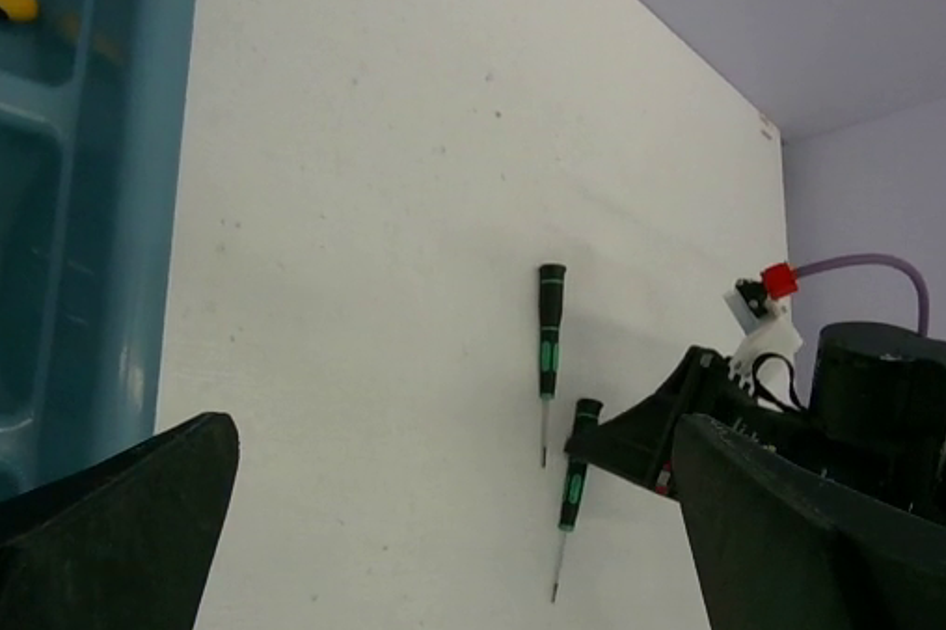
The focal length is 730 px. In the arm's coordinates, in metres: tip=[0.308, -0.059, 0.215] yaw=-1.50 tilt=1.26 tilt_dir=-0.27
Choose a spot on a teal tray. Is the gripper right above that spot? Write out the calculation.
Teal tray: at (125, 170)
Spot straight below the gripper: (84, 470)
Gap right in the picture ≈ -0.027 m (measured in the arm's xy plane; from this camera angle, the point appears right of the landing spot)
Gap up in the picture ≈ 0.093 m
Picture right, in the arm's axes = (cos(yaw), sin(yaw)) = (cos(-1.50), sin(-1.50)) = (0.071, -0.997)
Picture up, in the arm's axes = (-sin(yaw), cos(yaw)) = (0.997, 0.071)
Move = gap right * picture right + gap up * picture up = -0.027 * (0.071, -0.997) + 0.093 * (0.997, 0.071) = (0.091, 0.034) m
New position = tip + move = (0.308, -0.059) + (0.091, 0.034) = (0.399, -0.025) m
Distance to move = sqrt(0.091^2 + 0.034^2) = 0.097 m
Lined up (within 0.02 m)? 0.097 >= 0.02, so no
